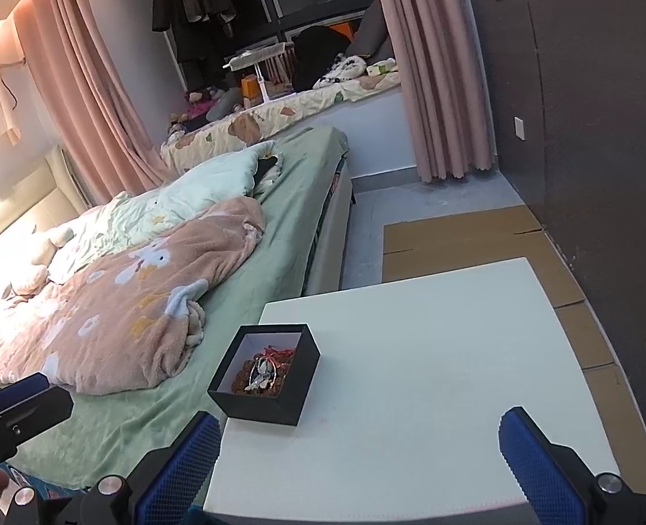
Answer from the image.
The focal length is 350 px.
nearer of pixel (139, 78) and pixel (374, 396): pixel (374, 396)
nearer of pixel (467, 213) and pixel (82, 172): pixel (467, 213)
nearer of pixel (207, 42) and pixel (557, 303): pixel (557, 303)
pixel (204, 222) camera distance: 2.8 ft
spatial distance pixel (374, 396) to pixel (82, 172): 8.5 ft
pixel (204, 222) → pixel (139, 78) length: 6.5 ft
